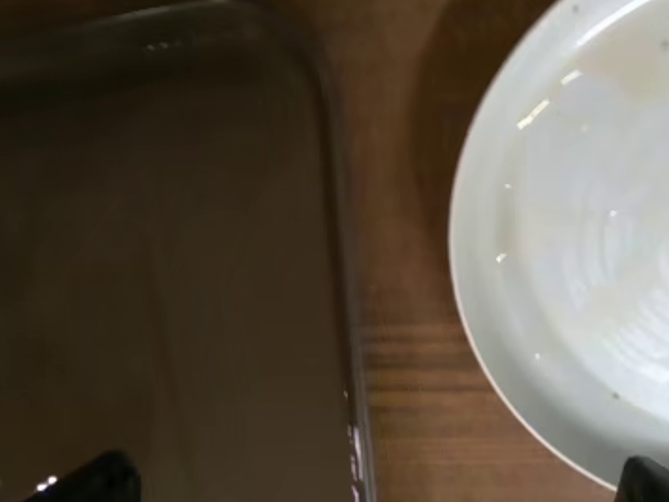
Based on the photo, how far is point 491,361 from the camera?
0.203 meters

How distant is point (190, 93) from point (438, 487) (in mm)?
189

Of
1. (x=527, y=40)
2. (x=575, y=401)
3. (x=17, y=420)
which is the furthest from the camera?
(x=17, y=420)

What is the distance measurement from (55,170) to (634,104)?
237 millimetres

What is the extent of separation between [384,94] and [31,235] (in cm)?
17.5

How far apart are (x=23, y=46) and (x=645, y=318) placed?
27.8 centimetres

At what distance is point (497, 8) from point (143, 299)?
0.613 feet

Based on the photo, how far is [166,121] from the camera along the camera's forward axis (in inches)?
10.18

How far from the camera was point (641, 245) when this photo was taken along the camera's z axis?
0.659 feet

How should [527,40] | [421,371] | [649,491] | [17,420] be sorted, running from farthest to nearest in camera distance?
[17,420]
[421,371]
[527,40]
[649,491]

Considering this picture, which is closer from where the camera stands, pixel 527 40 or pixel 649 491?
pixel 649 491

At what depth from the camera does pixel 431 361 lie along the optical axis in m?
0.237

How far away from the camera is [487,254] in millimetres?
206

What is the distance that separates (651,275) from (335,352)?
0.122 metres

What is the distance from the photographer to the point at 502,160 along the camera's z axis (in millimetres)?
199

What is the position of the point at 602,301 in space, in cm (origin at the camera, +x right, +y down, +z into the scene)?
(9.4, 1.8, 20.8)

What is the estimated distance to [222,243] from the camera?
25.8 cm

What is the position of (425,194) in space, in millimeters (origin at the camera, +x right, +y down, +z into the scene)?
(35, -21, 230)

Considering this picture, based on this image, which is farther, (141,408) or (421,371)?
(141,408)

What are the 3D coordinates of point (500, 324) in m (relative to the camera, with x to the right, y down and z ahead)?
(0.058, 0.026, 0.209)

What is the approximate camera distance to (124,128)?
26.5 cm

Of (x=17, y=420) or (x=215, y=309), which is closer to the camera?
(x=215, y=309)

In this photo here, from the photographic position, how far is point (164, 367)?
27.4 cm
